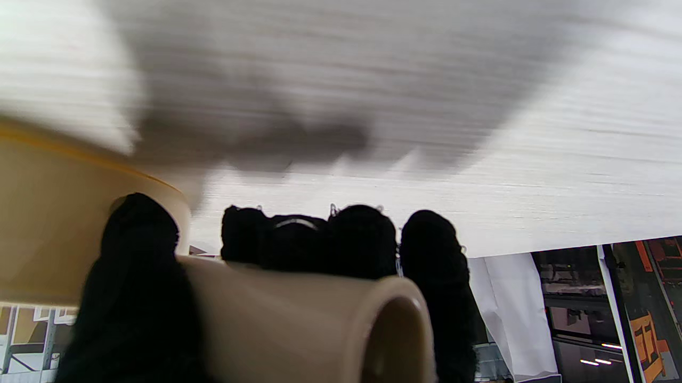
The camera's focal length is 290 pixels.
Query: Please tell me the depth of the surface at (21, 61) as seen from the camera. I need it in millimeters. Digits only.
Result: 64
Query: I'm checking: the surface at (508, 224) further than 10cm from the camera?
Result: yep
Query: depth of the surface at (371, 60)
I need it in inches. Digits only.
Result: 2.5
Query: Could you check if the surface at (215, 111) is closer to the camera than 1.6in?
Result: nope
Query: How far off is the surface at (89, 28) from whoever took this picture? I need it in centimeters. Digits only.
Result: 5.6
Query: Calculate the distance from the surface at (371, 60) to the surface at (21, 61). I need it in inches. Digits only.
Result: 3.1
